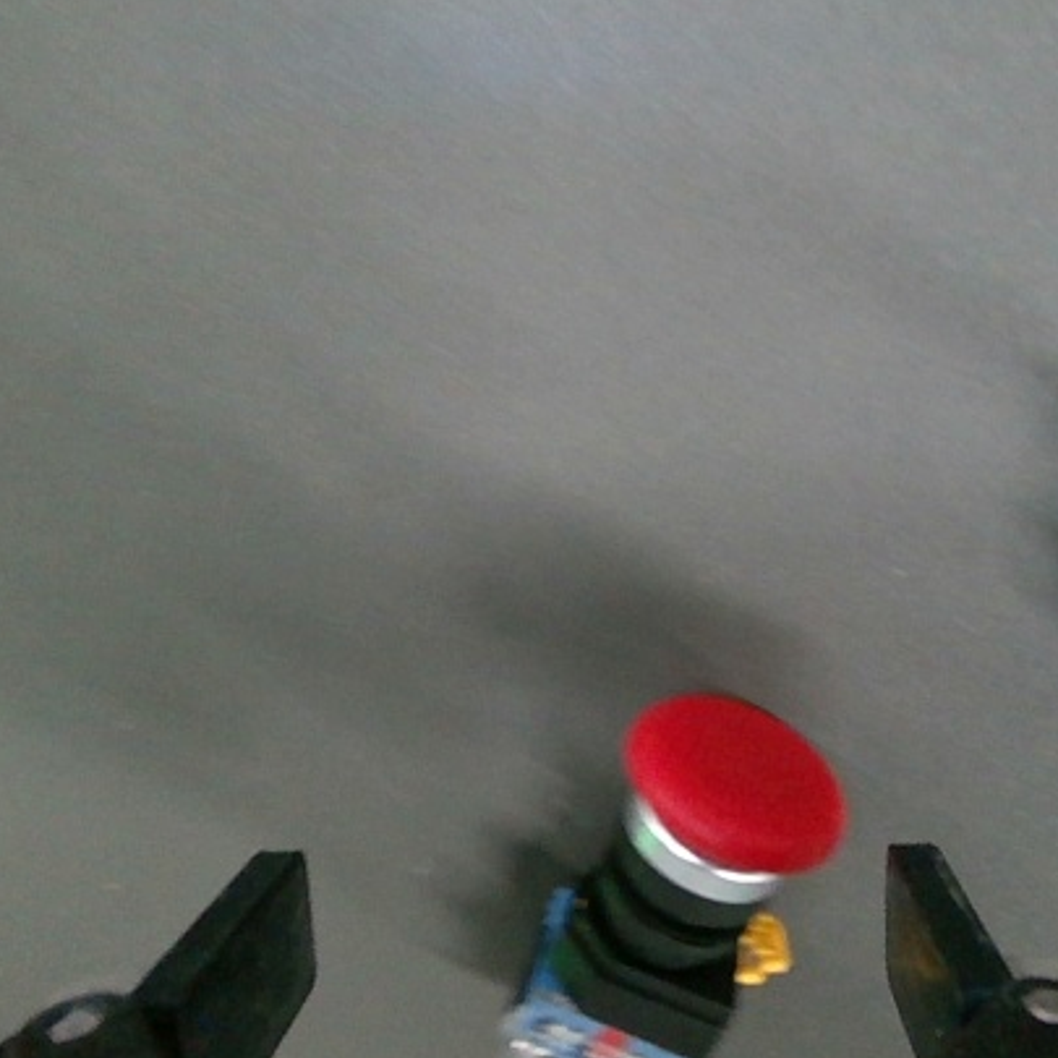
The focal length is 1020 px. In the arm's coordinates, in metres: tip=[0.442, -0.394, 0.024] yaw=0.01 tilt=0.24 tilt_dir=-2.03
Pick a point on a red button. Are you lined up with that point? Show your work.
Red button: at (685, 915)
Spot straight below the gripper: (612, 878)
Error right in the image ≈ 0.013 m
Error up in the image ≈ -0.004 m
Image right, in the arm's axes = (cos(yaw), sin(yaw)) = (cos(0.01), sin(0.01)) = (1.000, 0.010)
Image up, in the arm's axes = (-sin(yaw), cos(yaw)) = (-0.010, 1.000)
Move = error right × image right + error up × image up = 0.013 × (1.000, 0.010) + (-0.004) × (-0.010, 1.000) = (0.013, -0.004) m
Goal = tip + move = (0.442, -0.394) + (0.013, -0.004) = (0.455, -0.398) m
Length of the move = √(0.013² + (-0.004)²) = 0.014 m
Lined up (within 0.02 m)? 0.014 < 0.02, so yes
